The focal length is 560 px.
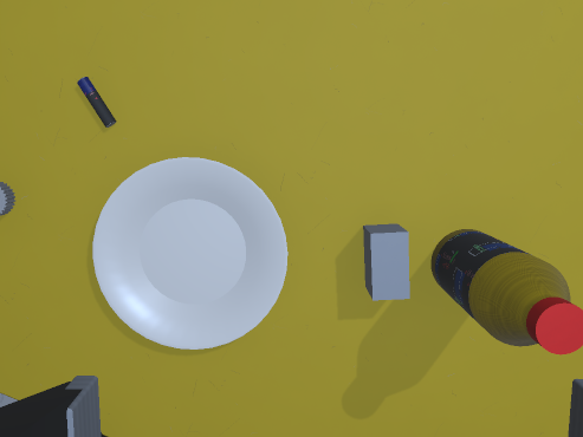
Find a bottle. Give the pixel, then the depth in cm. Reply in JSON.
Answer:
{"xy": [509, 292], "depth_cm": 35.3}

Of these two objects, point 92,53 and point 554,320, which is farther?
point 92,53

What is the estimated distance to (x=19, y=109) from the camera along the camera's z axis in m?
0.48

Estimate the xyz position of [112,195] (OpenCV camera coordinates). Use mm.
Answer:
(-150, -19, 470)

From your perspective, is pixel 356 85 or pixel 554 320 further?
pixel 356 85

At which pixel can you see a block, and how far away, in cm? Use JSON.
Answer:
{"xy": [387, 261], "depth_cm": 44.9}

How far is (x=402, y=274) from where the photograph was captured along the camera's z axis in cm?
45.1

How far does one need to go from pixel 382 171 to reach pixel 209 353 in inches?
8.80

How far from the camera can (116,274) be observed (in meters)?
0.48

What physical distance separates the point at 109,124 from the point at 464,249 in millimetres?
306

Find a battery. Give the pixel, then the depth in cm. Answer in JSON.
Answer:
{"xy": [96, 102], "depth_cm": 46.8}

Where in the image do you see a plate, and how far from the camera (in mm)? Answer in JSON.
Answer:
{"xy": [189, 253], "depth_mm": 491}

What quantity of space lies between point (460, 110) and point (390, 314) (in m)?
0.19

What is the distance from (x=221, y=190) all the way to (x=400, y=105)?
0.17 metres

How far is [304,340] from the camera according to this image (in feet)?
1.66

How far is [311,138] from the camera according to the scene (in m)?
0.48

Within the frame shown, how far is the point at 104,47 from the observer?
472 mm

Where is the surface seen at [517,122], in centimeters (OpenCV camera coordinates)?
(19.0, -8.1, 48.0)

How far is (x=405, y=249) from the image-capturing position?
1.470 ft

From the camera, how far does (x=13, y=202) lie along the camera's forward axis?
1.604 ft
